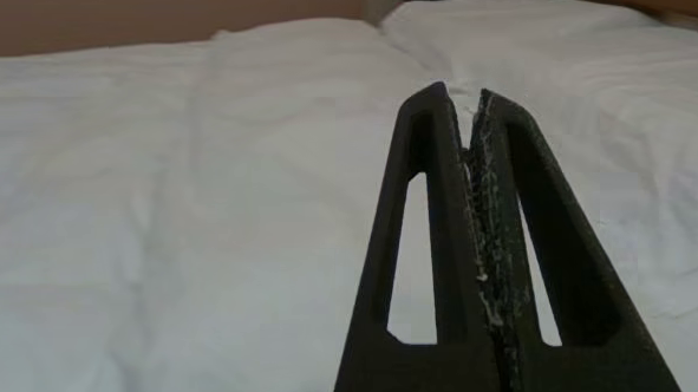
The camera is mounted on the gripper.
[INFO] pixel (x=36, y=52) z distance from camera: 108.1 in
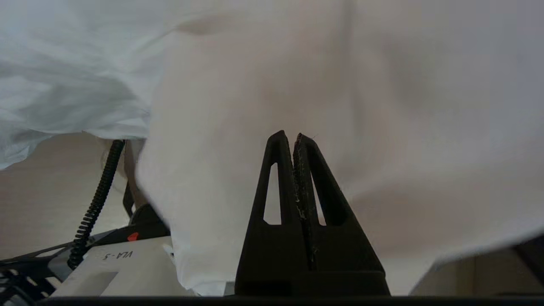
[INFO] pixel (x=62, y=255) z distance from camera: 20.1 in
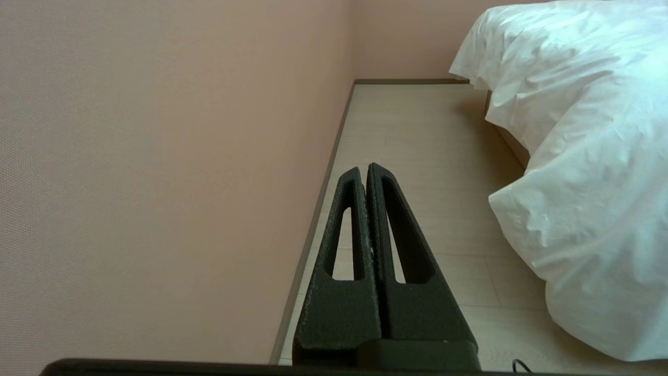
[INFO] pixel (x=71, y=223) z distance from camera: 10.2 in
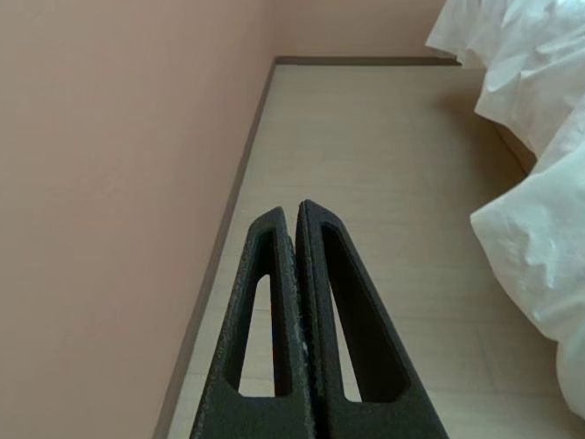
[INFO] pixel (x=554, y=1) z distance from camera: 45.1 in
